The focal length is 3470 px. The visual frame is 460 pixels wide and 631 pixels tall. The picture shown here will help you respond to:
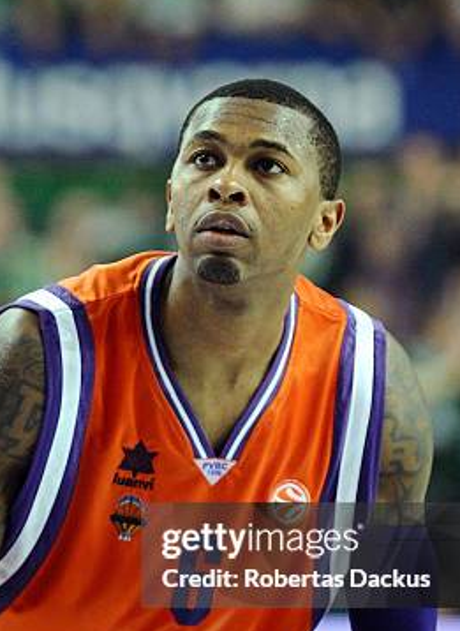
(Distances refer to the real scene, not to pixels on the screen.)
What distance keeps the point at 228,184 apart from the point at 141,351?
0.42 meters

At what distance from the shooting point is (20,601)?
558 centimetres

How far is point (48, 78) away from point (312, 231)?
1210 centimetres

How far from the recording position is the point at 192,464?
5614mm

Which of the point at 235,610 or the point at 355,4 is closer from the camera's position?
the point at 235,610

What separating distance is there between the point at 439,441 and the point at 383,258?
1.31 metres

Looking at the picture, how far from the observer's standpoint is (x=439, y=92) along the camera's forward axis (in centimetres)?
1741

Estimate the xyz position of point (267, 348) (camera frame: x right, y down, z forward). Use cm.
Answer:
(6, 5, 578)

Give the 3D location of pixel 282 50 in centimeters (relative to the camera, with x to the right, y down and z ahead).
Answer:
(27, -134, 1753)

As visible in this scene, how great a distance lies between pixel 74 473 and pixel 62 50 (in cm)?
1247

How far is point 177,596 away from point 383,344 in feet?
2.06

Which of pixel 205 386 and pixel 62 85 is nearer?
pixel 205 386

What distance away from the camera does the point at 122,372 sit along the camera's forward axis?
5.61m

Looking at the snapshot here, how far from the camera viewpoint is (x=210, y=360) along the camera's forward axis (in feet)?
18.7

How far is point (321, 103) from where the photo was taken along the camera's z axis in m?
17.4

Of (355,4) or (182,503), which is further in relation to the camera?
(355,4)

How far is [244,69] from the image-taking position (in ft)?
57.8

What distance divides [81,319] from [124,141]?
39.5ft

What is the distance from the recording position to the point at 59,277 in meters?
15.7

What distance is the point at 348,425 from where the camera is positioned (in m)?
5.77

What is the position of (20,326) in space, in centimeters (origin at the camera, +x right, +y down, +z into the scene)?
(-33, 2, 539)
